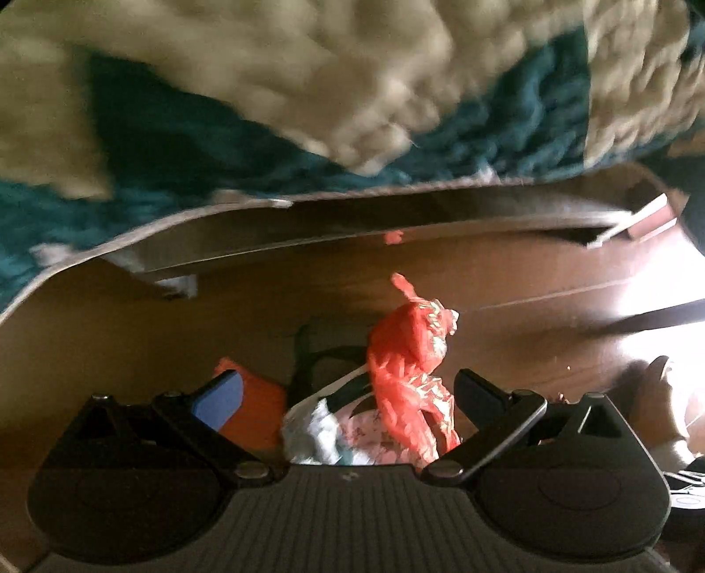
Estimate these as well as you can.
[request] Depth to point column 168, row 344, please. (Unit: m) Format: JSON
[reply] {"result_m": 0.350}
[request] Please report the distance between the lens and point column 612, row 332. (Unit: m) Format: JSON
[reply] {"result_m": 0.346}
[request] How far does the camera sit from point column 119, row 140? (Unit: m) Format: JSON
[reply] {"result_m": 0.090}
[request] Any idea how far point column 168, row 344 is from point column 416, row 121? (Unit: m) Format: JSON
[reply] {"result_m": 0.364}
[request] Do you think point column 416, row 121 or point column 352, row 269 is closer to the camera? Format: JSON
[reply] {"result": "point column 416, row 121"}
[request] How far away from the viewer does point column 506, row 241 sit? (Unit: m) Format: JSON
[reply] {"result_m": 0.367}
